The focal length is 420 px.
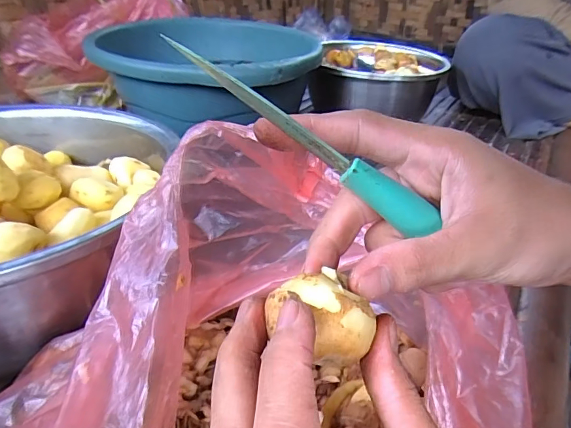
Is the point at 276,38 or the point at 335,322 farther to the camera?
the point at 276,38

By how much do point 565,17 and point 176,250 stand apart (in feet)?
2.975

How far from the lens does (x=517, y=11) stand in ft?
2.662

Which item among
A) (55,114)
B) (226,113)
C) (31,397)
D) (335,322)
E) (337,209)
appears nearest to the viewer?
(335,322)

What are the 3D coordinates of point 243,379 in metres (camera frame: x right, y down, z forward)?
(-0.013, 0.052, 0.132)

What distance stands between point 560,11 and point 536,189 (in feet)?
2.742

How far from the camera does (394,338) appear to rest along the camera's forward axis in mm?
155

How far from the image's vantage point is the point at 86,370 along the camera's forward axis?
0.193 m

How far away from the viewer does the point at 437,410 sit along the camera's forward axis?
23.2cm

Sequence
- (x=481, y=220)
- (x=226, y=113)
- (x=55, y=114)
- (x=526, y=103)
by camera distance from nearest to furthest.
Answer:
(x=481, y=220)
(x=55, y=114)
(x=226, y=113)
(x=526, y=103)

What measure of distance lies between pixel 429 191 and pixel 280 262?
0.159m

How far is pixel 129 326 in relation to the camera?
0.661 ft

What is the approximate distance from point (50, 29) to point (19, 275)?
2.110 feet

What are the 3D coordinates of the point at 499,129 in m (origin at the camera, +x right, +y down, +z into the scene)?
(0.437, -0.172, 0.824)

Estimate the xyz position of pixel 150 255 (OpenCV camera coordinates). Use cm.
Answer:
(-6.6, 2.1, 21.9)

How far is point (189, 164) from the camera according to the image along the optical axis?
26.3 cm

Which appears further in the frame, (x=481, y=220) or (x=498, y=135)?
(x=498, y=135)

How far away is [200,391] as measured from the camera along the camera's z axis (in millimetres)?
296

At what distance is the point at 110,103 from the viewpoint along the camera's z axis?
2.448ft

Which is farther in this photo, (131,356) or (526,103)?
(526,103)

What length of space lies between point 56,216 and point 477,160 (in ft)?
1.086

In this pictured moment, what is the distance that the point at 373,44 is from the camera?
0.888 m

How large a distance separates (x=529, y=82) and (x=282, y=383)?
830 mm
